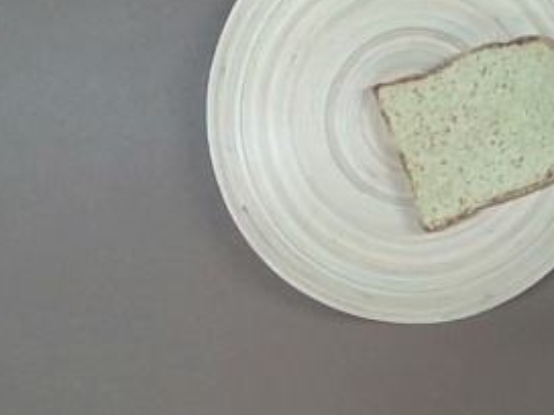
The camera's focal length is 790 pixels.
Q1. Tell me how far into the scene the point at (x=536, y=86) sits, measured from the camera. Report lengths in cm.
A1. 55.0 centimeters

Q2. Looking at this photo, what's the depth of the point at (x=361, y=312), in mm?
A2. 596 millimeters

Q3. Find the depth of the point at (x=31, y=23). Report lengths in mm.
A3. 646 millimeters

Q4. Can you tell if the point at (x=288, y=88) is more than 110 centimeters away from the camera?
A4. No

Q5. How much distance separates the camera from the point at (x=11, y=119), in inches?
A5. 25.9 inches

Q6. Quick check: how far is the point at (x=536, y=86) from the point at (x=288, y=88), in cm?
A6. 18.2 centimeters

